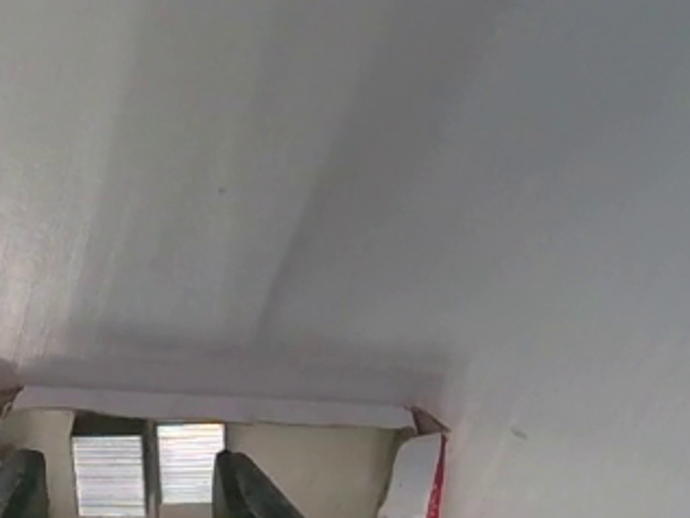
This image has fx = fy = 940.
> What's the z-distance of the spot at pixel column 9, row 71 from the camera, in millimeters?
approx. 132 millimeters
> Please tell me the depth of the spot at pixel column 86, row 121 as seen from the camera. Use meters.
approx. 0.136 meters
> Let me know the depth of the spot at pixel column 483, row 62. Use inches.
approx. 5.6 inches
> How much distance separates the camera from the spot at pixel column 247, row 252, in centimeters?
approx. 14.7 centimeters
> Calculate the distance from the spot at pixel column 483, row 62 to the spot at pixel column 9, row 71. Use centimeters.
approx. 6.7 centimeters
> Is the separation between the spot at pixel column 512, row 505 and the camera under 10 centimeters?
no
